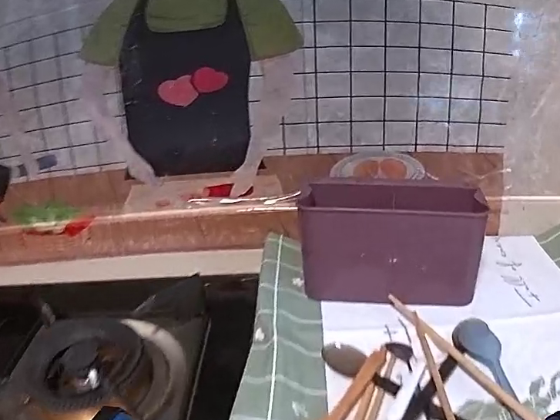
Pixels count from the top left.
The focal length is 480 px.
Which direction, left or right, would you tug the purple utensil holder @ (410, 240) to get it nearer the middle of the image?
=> left
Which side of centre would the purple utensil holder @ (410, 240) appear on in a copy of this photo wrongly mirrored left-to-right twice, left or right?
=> right
